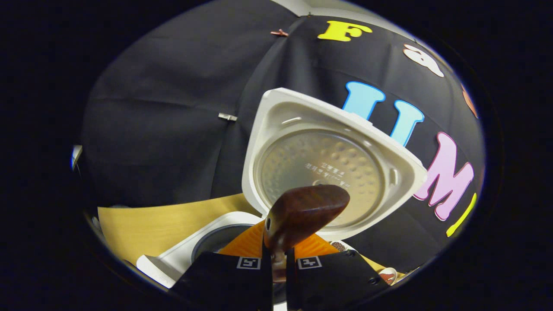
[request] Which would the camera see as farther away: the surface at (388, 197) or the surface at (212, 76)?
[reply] the surface at (212, 76)
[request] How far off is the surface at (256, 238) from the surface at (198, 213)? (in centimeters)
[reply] roughly 32.7 cm
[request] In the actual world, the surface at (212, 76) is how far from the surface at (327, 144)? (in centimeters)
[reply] roughly 89.9 cm
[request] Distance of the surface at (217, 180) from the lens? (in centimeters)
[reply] roughly 93.6 cm
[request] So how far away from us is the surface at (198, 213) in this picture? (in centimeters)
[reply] roughly 32.6 cm
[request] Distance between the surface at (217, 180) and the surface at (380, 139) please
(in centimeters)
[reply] roughly 100.7 cm
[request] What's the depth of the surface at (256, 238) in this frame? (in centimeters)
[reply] roughly 9.9 cm
